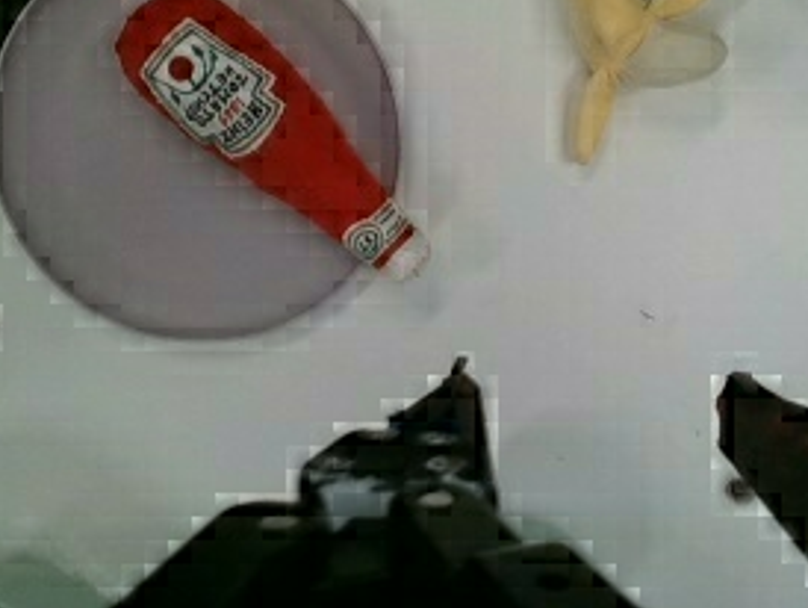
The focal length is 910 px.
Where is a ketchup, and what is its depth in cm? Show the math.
Location: (204, 69)
Endpoints: (139, 10), (424, 258)
Size in pixels = sqrt((424 - 139)^2 + (258 - 10)^2) = 378 px
Actual size: about 21.2 cm
Depth = focal length * actual size / size in pixels = 910 * 21.2 / 378 = 51.0 cm
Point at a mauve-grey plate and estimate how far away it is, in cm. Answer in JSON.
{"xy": [151, 234], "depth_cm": 54.1}
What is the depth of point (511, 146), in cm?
55.8
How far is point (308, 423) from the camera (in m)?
0.566
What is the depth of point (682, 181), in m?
0.572
